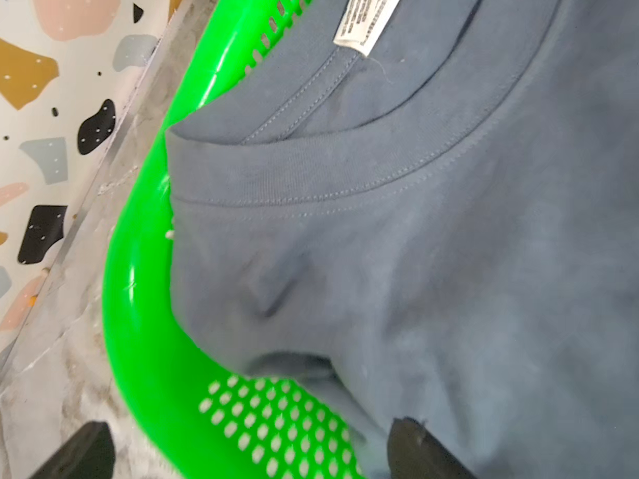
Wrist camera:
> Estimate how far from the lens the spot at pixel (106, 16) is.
About 23.5 centimeters
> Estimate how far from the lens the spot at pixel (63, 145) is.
About 24.9 centimeters
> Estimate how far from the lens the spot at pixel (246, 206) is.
About 13.9 centimeters
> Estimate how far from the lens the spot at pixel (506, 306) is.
About 13.3 centimeters
